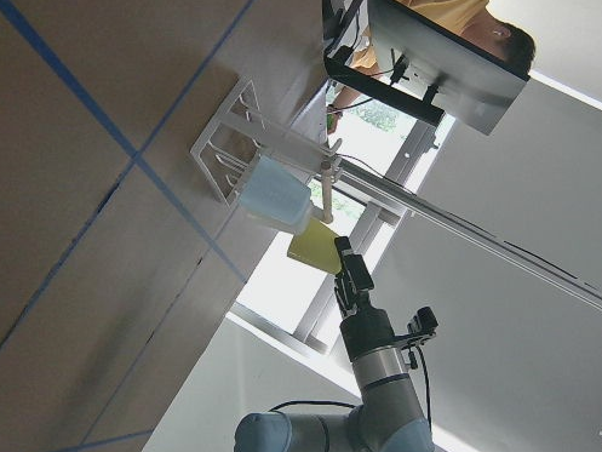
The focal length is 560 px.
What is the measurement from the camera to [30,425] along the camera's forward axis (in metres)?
0.741

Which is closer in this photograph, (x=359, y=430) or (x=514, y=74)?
(x=359, y=430)

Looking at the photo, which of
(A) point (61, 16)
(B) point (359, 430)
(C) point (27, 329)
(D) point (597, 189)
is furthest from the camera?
(D) point (597, 189)

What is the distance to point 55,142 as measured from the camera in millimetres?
499

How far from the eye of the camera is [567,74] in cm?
263.6

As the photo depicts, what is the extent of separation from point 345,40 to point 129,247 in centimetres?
93.9

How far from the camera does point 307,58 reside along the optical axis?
0.970 meters

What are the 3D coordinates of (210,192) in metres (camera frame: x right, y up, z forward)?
(-0.142, 0.053, 0.885)

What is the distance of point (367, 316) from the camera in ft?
2.636

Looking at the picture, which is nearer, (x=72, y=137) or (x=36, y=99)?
(x=36, y=99)

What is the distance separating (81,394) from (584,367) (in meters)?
2.217

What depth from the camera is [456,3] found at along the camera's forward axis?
193.6cm

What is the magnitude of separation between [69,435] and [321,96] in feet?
2.501

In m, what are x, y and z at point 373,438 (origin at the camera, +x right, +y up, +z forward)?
(0.095, -0.277, 0.742)

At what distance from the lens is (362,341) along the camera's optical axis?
0.789m

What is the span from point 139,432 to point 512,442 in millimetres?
1742

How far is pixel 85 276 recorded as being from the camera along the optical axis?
669mm

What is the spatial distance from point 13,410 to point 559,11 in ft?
7.966

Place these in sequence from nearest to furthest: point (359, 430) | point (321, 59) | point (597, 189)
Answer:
point (359, 430) → point (321, 59) → point (597, 189)

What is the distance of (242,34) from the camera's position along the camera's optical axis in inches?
28.06

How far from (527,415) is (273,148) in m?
2.113

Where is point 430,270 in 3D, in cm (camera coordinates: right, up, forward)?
(59.5, -20.5, 257.9)

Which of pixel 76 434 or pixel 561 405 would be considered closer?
pixel 76 434
